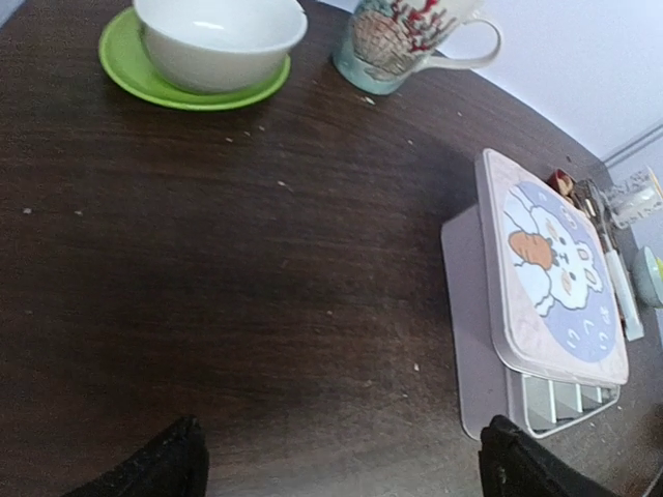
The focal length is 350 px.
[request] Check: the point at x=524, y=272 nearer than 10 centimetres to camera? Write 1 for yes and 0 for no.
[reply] 0
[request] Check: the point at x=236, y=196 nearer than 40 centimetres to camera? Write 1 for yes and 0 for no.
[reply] 1
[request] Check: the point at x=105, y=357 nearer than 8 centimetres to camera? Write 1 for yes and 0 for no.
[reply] 0
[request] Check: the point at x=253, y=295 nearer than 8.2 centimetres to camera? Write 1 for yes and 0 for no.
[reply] 0
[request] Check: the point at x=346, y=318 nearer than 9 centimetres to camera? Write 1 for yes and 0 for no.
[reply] 0
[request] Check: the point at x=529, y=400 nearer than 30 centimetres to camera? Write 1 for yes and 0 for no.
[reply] 1
